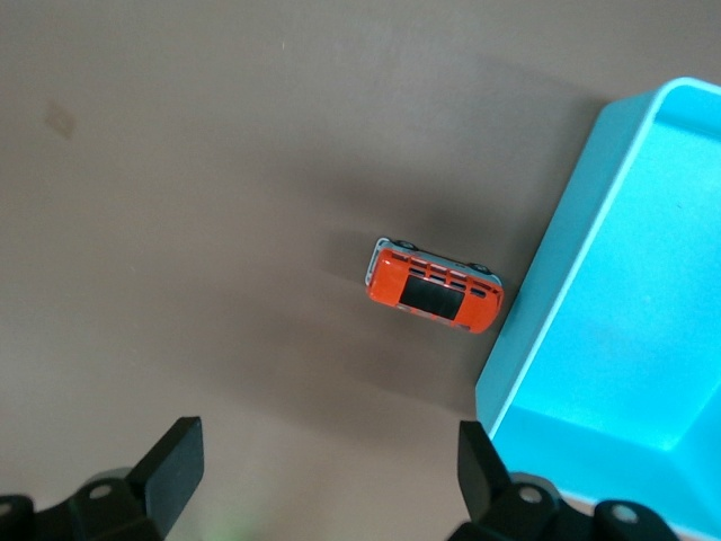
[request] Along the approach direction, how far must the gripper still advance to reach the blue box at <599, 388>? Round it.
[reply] around 26 centimeters
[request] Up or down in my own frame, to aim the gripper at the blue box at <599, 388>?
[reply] down
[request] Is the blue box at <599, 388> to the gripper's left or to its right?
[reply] right
